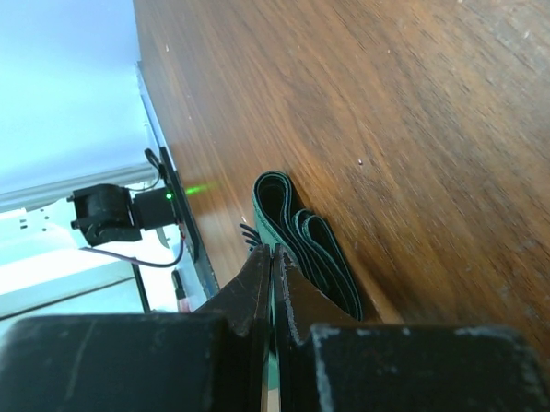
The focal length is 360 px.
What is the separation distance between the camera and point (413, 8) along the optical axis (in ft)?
0.297

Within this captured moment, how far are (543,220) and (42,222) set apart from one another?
567 millimetres

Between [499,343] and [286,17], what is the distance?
0.486ft

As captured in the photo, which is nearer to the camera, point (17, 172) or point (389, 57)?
point (389, 57)

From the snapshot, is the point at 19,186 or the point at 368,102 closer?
the point at 368,102

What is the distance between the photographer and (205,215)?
0.441 meters

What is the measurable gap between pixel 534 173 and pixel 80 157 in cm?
89.2

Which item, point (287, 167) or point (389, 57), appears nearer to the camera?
point (389, 57)

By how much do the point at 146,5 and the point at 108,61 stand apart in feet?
0.816

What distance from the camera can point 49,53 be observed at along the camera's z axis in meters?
0.599

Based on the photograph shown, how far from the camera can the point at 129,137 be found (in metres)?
0.824

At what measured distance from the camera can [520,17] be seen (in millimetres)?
69

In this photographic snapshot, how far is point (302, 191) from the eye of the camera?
0.176 metres

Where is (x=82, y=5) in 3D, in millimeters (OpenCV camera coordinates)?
(-299, -311, 559)

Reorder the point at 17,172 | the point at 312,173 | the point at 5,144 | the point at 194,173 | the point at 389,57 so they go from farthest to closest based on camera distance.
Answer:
the point at 17,172, the point at 5,144, the point at 194,173, the point at 312,173, the point at 389,57

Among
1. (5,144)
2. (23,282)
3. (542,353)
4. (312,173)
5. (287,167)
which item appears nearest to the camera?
(542,353)

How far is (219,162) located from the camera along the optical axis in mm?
311

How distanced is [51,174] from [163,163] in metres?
0.379

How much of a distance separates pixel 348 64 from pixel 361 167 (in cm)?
3.5

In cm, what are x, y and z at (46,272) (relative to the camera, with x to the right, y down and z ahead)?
(-163.0, 47.3, 256.1)

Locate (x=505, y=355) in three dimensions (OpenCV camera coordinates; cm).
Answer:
(2.0, 1.3, 3.1)

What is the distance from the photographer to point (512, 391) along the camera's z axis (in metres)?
0.029

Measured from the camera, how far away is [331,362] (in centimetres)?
3.1
